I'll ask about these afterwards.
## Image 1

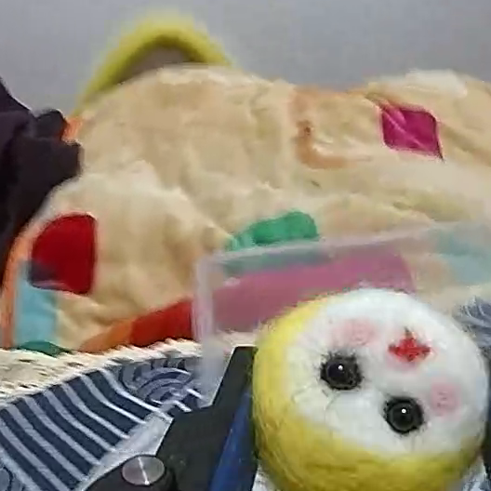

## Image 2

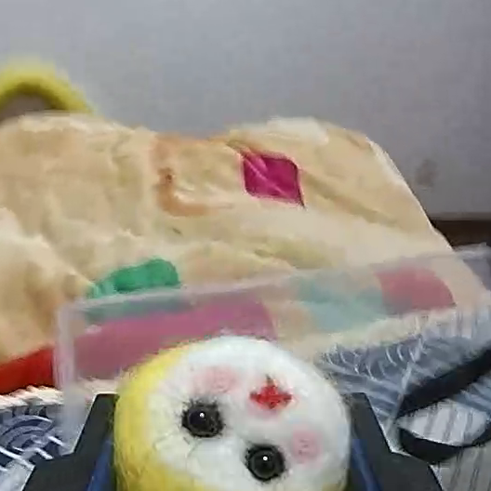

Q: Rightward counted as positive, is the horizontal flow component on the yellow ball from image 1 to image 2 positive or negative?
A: negative
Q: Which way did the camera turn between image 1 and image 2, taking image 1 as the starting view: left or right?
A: right
